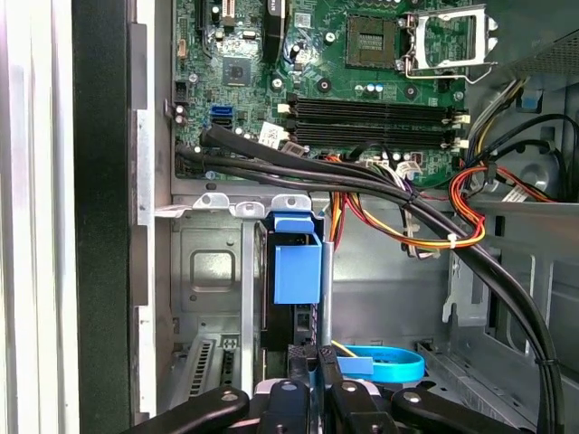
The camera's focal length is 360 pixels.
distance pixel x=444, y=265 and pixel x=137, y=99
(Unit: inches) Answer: 11.8
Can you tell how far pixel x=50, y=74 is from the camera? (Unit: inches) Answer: 11.1
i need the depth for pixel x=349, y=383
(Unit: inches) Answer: 4.6
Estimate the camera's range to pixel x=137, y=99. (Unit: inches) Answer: 5.3
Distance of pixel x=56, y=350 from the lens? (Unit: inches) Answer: 11.7
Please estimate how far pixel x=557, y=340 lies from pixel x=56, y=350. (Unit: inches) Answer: 15.8
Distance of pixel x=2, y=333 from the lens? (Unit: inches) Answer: 11.5
